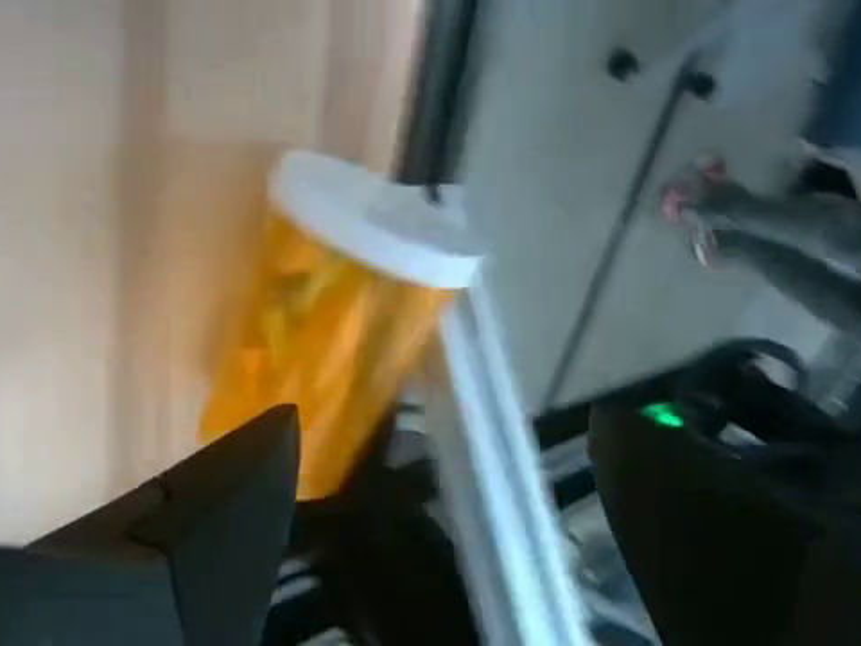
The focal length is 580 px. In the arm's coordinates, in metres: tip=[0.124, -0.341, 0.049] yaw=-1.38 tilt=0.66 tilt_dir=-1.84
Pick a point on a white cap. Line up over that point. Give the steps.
White cap: at (370, 216)
Spot straight below the gripper: (358, 340)
Error right in the image ≈ 0.009 m
Error up in the image ≈ 0.026 m
Image right, in the arm's axes = (cos(yaw), sin(yaw)) = (cos(-1.38), sin(-1.38)) = (0.190, -0.982)
Image up, in the arm's axes = (-sin(yaw), cos(yaw)) = (0.982, 0.190)
Move = error right × image right + error up × image up = 0.009 × (0.190, -0.982) + 0.026 × (0.982, 0.190) = (0.027, -0.004) m
New position = tip + move = (0.124, -0.341) + (0.027, -0.004) = (0.151, -0.345) m
Distance to move = √(0.027² + (-0.004)²) = 0.027 m
Lined up already (within 0.02 m)? 0.027 ≥ 0.02, so no
